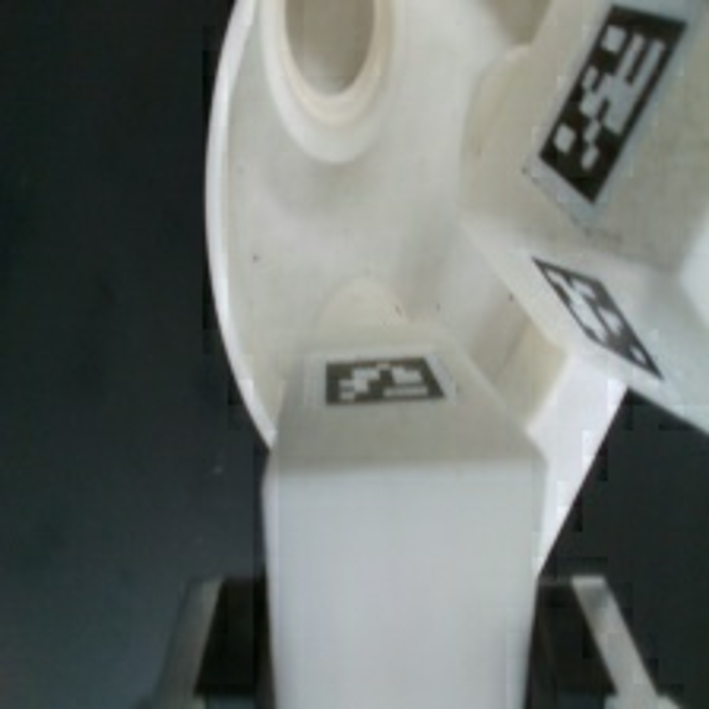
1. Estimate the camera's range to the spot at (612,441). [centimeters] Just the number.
18.6
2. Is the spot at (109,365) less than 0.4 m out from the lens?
yes
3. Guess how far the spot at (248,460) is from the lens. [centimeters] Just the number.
16.2
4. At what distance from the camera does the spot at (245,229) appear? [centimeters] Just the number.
13.6
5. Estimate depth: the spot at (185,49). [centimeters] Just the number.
13.3
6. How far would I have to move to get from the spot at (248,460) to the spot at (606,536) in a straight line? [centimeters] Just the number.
13.8
